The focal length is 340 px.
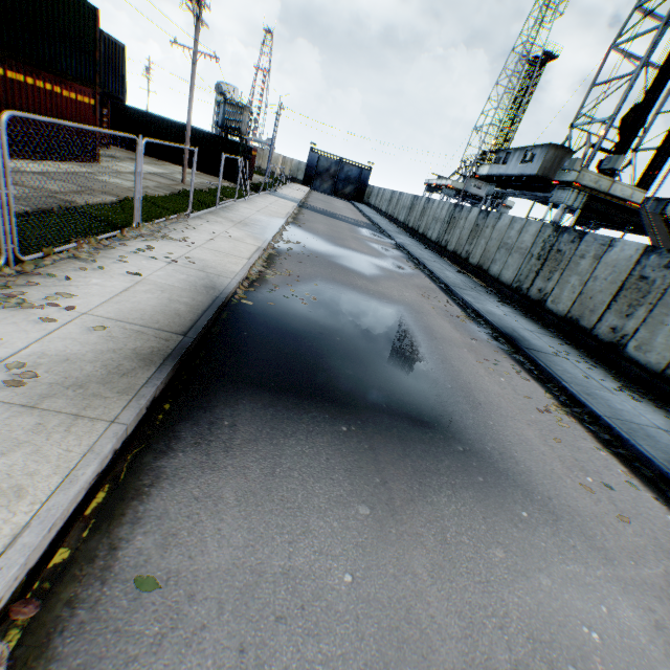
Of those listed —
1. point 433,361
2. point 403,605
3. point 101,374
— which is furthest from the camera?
point 433,361

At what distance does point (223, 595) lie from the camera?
237cm

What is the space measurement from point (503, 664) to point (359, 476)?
179 centimetres

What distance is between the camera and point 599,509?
172 inches

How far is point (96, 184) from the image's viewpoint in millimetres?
12117

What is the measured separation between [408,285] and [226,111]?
103ft

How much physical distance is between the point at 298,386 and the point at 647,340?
9.71m

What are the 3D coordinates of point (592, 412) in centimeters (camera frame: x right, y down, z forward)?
(517, 157, 673)

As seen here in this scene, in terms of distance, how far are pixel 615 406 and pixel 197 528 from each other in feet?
27.7

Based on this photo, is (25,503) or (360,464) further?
(360,464)

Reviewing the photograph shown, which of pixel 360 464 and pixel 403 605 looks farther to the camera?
pixel 360 464

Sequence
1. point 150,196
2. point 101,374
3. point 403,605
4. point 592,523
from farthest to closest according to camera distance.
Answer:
point 150,196, point 592,523, point 101,374, point 403,605

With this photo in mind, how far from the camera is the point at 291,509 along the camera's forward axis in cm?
311

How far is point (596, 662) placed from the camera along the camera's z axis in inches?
106

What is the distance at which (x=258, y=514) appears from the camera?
2977mm

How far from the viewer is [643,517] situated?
4465 millimetres

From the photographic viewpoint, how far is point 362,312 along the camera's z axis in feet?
28.2

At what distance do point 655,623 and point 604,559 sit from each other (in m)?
0.57

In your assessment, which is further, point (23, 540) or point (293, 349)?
point (293, 349)

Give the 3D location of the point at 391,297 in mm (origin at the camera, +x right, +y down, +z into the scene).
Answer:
(1775, -1178, 10617)

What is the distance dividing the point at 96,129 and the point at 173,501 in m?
6.69

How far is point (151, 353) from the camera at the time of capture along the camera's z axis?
4266 mm

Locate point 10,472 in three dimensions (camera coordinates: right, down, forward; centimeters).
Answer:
(-242, 103, 250)
